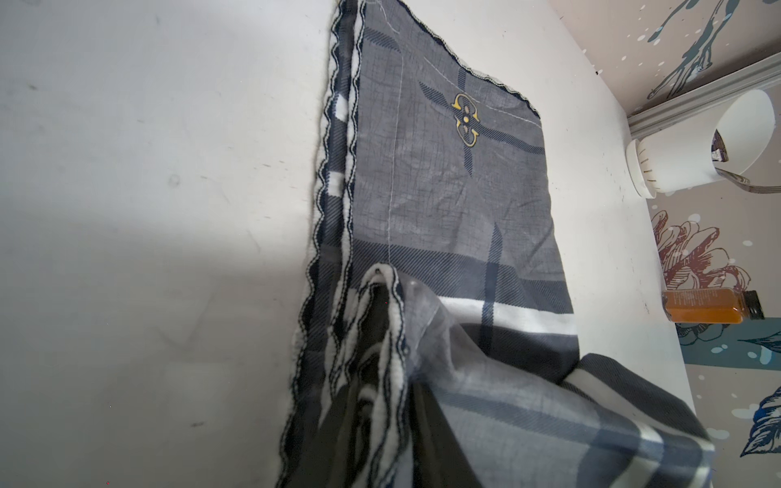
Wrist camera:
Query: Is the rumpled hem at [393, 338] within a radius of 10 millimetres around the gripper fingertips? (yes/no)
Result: no
